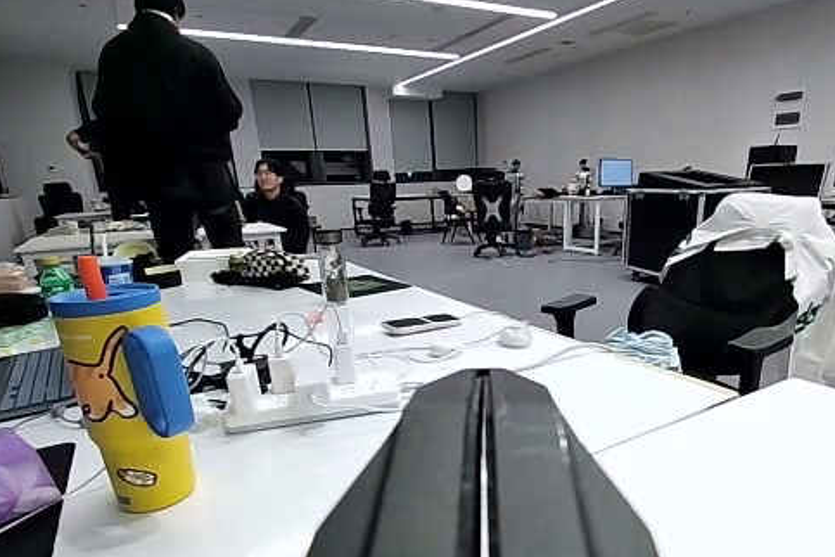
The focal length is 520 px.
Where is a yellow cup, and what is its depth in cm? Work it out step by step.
Position in the image: (116, 345)
Edges: (104, 300), (167, 505)
Size in pixels = √((167 − 104)² + (505 − 300)²) = 214 px
Physical size ≈ 20.4 cm
Depth = focal length × physical size ÷ size in pixels = 520 × 20.4 ÷ 214 = 49.6 cm
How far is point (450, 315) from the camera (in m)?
1.135
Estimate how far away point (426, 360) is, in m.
0.878
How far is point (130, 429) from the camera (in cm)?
47.9
